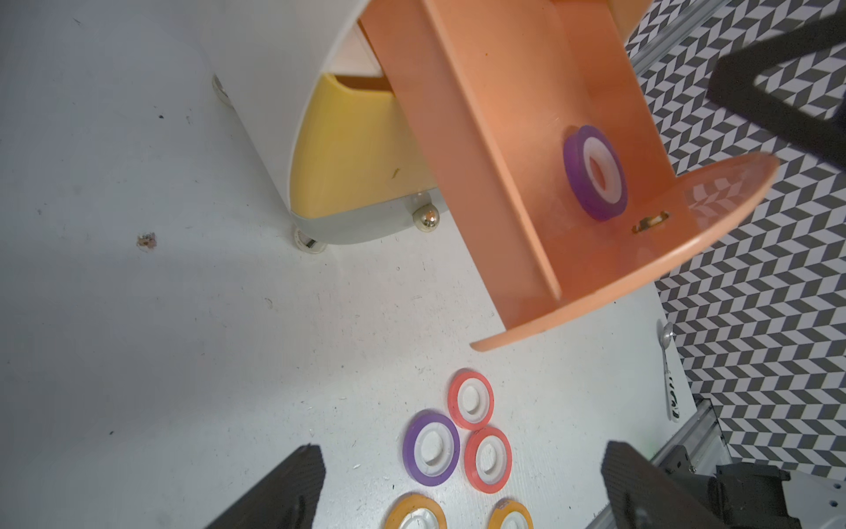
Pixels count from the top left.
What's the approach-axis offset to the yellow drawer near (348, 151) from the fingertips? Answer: Something like 2.8 inches.
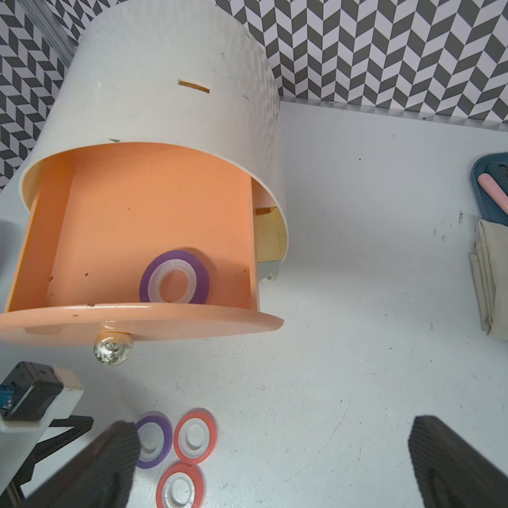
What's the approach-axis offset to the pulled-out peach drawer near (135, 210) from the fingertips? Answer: Something like 7.0 inches.
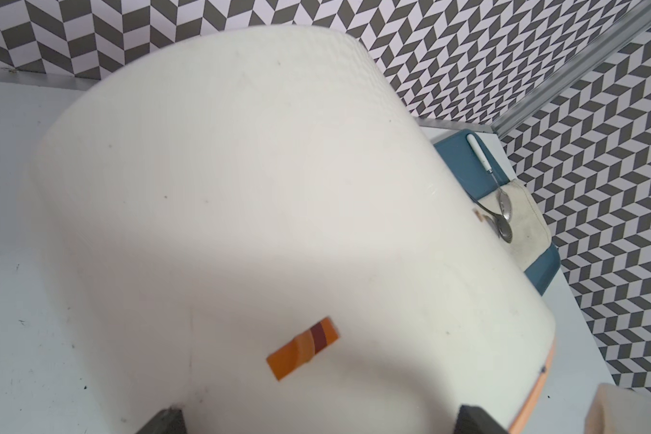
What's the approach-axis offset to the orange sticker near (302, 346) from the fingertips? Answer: Something like 0.4 inches.
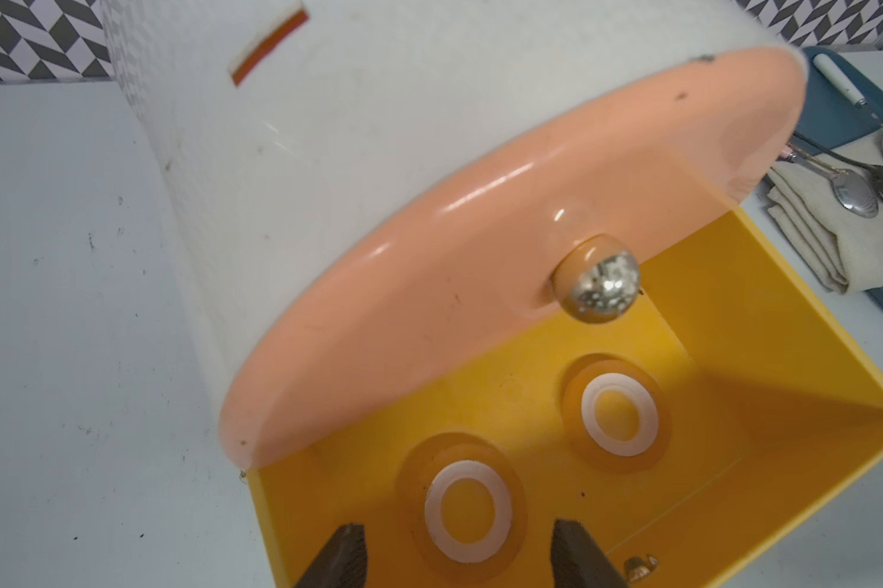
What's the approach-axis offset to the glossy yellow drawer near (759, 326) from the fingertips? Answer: Something like 4.0 inches.
